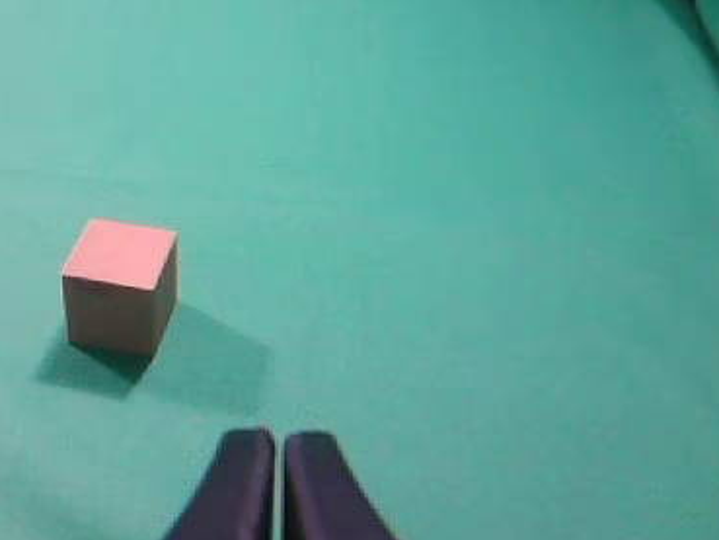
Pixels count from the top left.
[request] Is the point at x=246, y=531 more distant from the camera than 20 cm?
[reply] no
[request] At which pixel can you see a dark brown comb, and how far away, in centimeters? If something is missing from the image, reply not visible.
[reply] not visible
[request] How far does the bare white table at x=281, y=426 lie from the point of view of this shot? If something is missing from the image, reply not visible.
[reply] not visible
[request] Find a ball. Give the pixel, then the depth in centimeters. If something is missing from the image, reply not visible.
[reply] not visible
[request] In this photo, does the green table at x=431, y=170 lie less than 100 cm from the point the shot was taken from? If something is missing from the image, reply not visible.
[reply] yes
